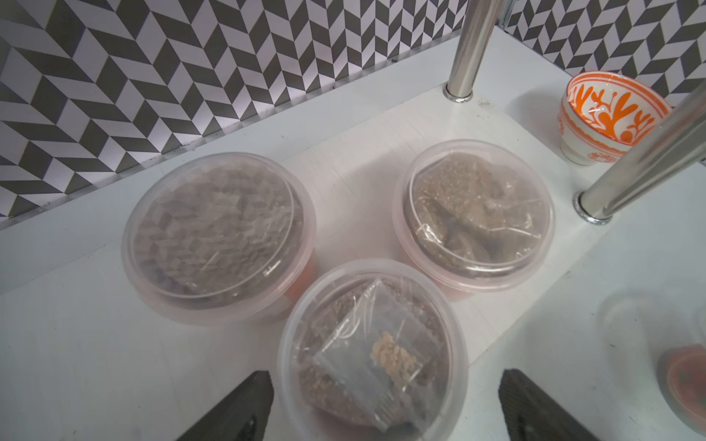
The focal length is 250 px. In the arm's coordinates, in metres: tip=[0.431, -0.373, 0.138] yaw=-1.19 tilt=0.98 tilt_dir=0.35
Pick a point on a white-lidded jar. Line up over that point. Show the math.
White-lidded jar: at (219, 256)
Going straight down, the gripper lands at: (372, 373)
Offset right in the picture ≈ -0.066 m
Offset up in the picture ≈ 0.042 m
Picture right, in the arm's axes = (cos(yaw), sin(yaw)) = (cos(-1.19), sin(-1.19)) = (0.372, -0.928)
Picture up, in the arm's axes = (-sin(yaw), cos(yaw)) = (0.928, 0.372)
Move = offset right · picture right + offset up · picture up = -0.066 · (0.372, -0.928) + 0.042 · (0.928, 0.372) = (0.014, 0.077) m
New position = tip + move = (0.431, -0.373) + (0.014, 0.077) = (0.445, -0.296) m
Length of the move = √(0.014² + 0.077²) = 0.078 m
Lined up before the move (within 0.02 m)? 0.078 ≥ 0.02, so no
